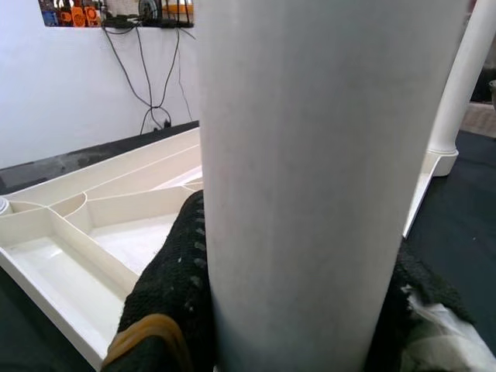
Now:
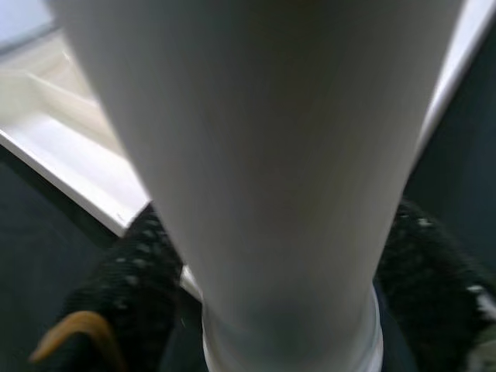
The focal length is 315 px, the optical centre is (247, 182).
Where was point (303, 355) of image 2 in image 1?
out of view
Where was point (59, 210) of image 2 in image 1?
[46, 328]
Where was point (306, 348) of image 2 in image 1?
out of view
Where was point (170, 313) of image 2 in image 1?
on the gripper
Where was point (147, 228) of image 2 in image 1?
on the gripper
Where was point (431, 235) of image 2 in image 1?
on the gripper
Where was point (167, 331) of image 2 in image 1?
on the gripper
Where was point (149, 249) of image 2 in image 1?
on the gripper
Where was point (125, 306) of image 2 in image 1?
on the gripper
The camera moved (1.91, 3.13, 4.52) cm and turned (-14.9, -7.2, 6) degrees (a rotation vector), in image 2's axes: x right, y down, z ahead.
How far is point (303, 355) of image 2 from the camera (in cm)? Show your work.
In image 1: out of view, so can't triangulate
Depth by eye ≈ 7.1 cm
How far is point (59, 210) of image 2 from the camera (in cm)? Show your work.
In image 1: (46, 328)
Lens distortion: small
Without the rotation = (46, 328) rotated by (14.9, 7.2, -6) degrees = (121, 247)
Parallax in x = 121 − 59 = 62 px
Pixels from centre = 121 − 247 = -126 px
Depth = (focal length × move right − pixels from centre × move ahead) ÷ parallax = (315 × 1.91 − (-126) × 4.52) ÷ 62 = (601.65 − (-569.52)) ÷ 62 = 1171.17 ÷ 62 = 18.9 cm
